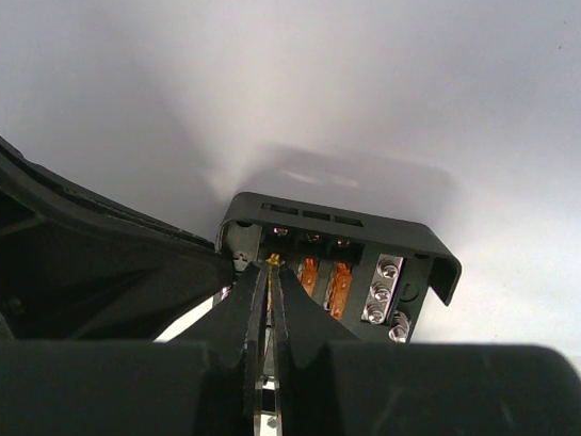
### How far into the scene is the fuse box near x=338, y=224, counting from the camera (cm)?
About 15.4 centimeters from the camera.

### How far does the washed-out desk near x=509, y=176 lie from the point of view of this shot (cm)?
Depth: 16.9 centimeters.

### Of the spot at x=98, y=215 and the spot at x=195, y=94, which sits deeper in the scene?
That's the spot at x=195, y=94.

